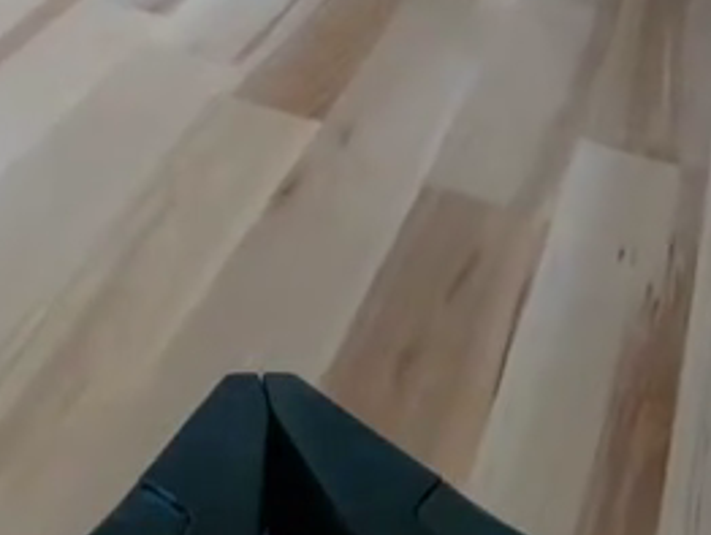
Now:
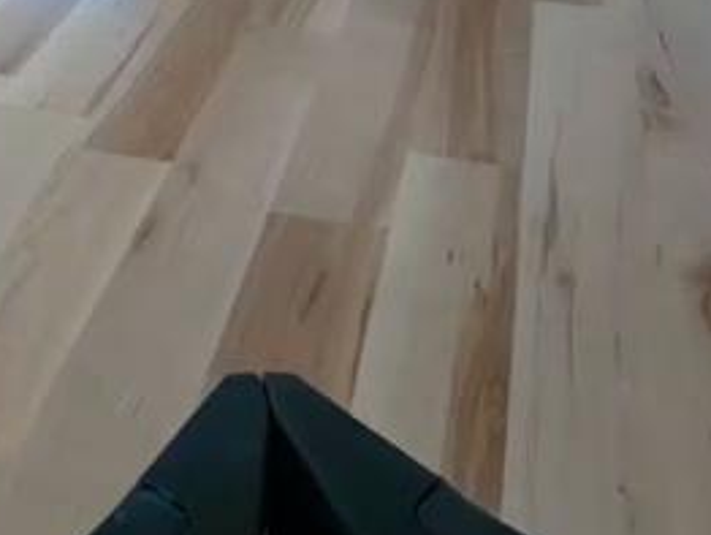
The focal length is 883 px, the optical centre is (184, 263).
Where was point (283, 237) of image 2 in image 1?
[436, 213]
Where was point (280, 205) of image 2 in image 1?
[435, 179]
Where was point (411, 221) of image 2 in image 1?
[577, 213]
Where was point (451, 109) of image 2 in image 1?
[632, 101]
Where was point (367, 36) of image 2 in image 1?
[544, 15]
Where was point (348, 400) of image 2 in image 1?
[493, 393]
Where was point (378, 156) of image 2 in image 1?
[546, 140]
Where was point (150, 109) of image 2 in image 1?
[303, 65]
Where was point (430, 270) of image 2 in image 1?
[595, 267]
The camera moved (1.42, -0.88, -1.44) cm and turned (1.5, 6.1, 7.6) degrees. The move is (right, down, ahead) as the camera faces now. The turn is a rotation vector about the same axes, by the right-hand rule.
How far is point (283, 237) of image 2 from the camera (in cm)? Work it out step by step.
Same point in image 1: (436, 213)
Lens distortion: small
Without the rotation = (436, 213) rotated by (-1.5, -6.1, -7.6) degrees = (330, 211)
Disparity in x = 330 - 283 = 47 px
Pixels from centre = 330 - 184 = 146 px
Depth = (focal length × move right - pixels from centre × move ahead) / disparity = (883 × 1.42 - 146 × (-1.44)) / 47 = (1253.86 - (-210.24)) / 47 = 1464.1 / 47 = 31.2 cm
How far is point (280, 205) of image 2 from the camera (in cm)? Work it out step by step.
Same point in image 1: (435, 179)
Lens distortion: small
Without the rotation = (435, 179) rotated by (-1.5, -6.1, -7.6) degrees = (324, 178)
Disparity in x = 324 - 280 = 44 px
Pixels from centre = 324 - 184 = 140 px
Depth = (focal length × move right - pixels from centre × move ahead) / disparity = (883 × 1.42 - 140 × (-1.44)) / 44 = (1253.86 - (-201.6)) / 44 = 1455.46 / 44 = 33.1 cm
